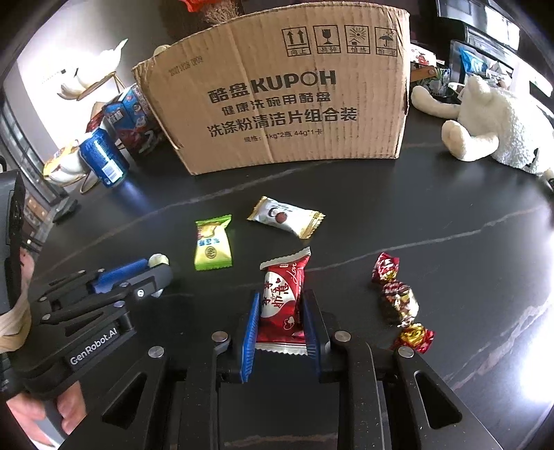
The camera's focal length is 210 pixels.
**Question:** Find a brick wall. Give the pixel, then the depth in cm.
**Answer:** No brick wall in this image

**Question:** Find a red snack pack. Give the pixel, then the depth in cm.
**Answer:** (x=282, y=297), 11.1 centimeters

